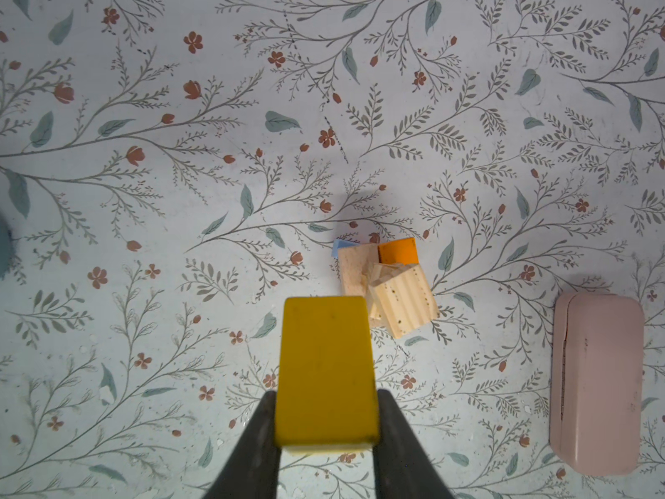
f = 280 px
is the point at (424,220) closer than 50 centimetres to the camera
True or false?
True.
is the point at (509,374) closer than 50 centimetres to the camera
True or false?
True.
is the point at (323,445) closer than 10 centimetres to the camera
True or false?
True.
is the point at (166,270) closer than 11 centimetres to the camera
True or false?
False.
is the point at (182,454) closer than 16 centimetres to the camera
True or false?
False.
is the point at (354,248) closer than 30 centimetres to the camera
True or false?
True.
